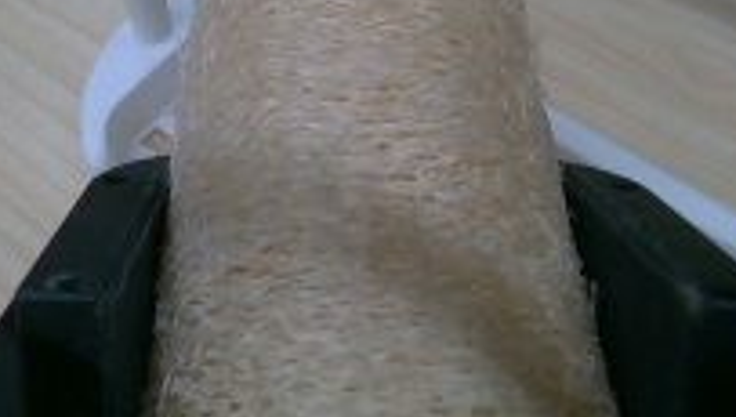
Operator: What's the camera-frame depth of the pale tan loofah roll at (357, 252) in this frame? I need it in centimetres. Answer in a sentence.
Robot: Relative to the camera, the pale tan loofah roll at (357, 252) sits at a depth of 7.3 centimetres.
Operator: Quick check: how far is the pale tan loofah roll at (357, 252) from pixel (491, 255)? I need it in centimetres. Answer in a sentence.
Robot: As the crow flies, the pale tan loofah roll at (357, 252) to pixel (491, 255) is 1.3 centimetres.
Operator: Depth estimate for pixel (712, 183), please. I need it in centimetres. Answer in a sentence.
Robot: In camera coordinates, pixel (712, 183) has a depth of 16.5 centimetres.
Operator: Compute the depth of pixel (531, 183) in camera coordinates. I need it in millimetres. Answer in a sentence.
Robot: Looking through the camera, pixel (531, 183) is about 85 millimetres away.
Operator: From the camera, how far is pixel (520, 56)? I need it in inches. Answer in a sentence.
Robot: Along the camera's viewing axis, pixel (520, 56) is 3.7 inches out.
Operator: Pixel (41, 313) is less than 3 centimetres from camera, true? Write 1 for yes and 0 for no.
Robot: 0
